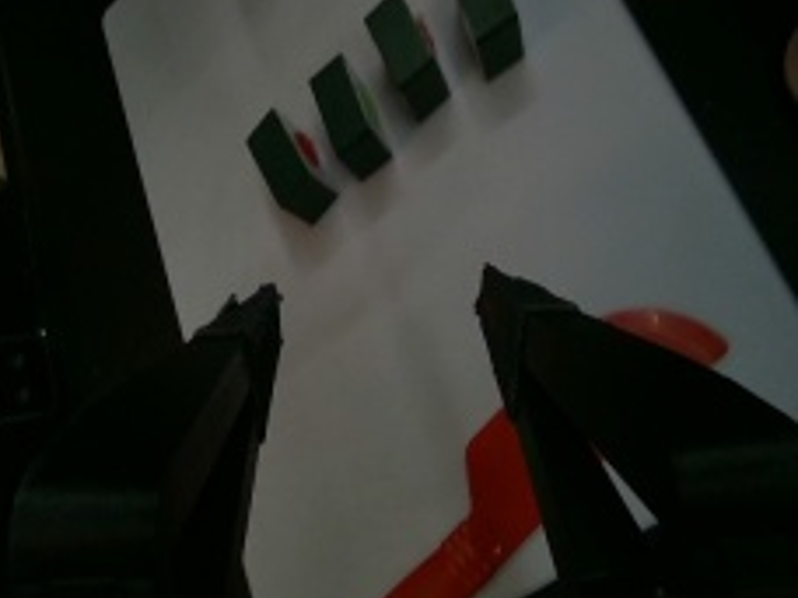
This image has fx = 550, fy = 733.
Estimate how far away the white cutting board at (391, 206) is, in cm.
28.1
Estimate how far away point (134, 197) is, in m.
0.370
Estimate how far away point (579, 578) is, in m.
0.101
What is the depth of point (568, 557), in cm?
10.3
